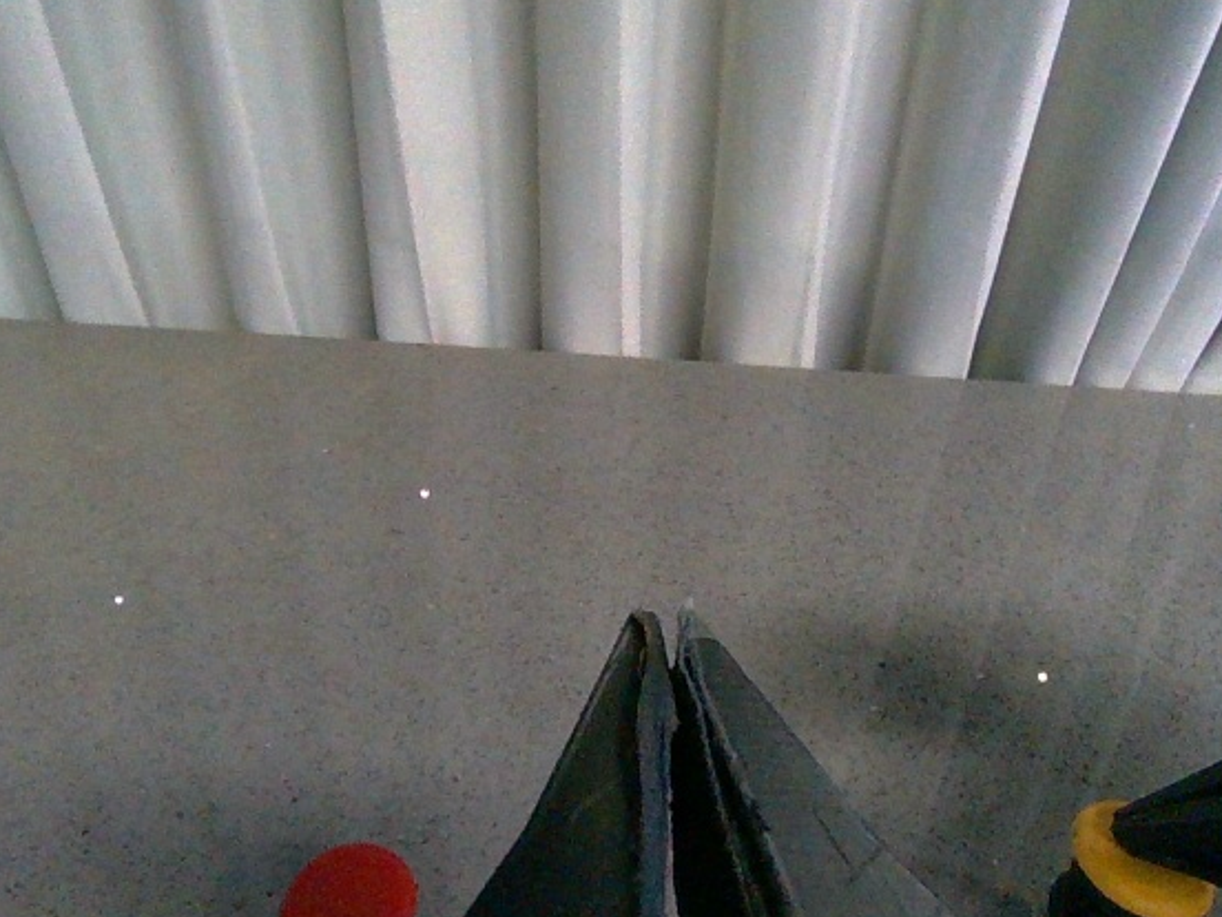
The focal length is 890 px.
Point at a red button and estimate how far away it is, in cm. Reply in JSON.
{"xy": [350, 909], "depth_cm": 24.3}
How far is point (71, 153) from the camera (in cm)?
66.1
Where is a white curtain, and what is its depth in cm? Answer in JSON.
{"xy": [583, 131], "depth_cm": 61.6}
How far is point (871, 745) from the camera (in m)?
0.385
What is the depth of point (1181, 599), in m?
0.472
